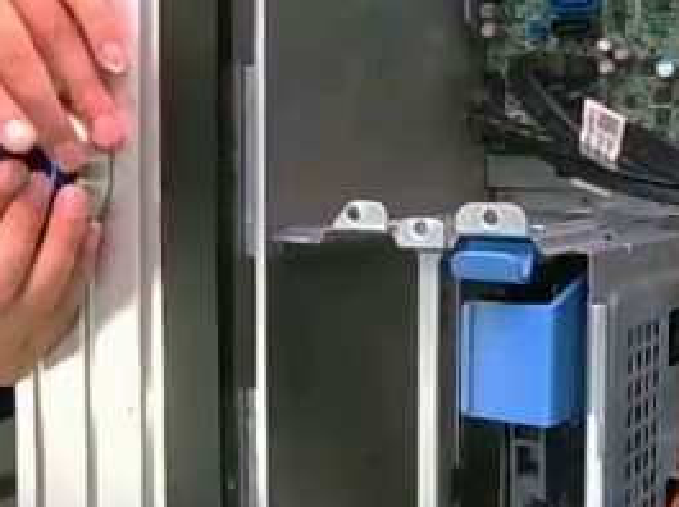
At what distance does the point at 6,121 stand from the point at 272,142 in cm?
25.6

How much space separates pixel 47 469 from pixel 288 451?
34.6 cm

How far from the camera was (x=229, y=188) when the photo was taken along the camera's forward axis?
24.7cm

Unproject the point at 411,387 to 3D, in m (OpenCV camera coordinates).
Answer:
(0.024, 0.045, 0.342)

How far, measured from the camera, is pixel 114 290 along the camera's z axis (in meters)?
0.530

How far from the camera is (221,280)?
0.813 feet

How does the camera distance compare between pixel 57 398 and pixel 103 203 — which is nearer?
pixel 103 203

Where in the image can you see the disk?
(518, 357)

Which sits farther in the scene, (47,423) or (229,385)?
(47,423)

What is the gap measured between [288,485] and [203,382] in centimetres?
3.6

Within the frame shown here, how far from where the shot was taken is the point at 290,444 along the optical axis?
26.3 cm

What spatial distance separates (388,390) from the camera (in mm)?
325

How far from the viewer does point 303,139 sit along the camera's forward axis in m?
0.263

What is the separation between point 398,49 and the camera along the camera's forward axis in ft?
1.032

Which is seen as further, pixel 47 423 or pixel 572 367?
pixel 47 423

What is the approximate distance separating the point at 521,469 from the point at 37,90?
12.87 inches

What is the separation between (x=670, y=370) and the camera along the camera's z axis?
26.5 centimetres

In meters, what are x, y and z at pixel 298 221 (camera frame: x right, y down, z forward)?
(-0.010, -0.008, 0.263)
